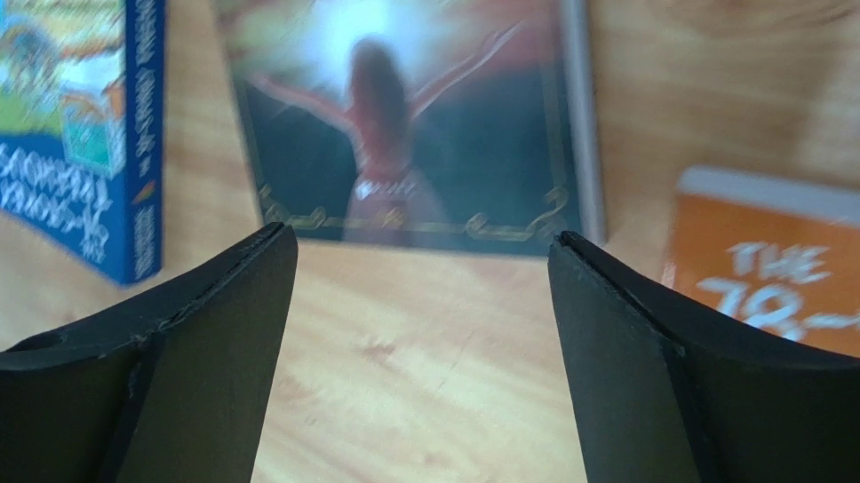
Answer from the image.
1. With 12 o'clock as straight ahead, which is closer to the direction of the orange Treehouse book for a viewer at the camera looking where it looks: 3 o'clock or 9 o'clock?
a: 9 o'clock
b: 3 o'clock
b
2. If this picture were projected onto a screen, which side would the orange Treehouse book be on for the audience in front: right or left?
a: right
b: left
a
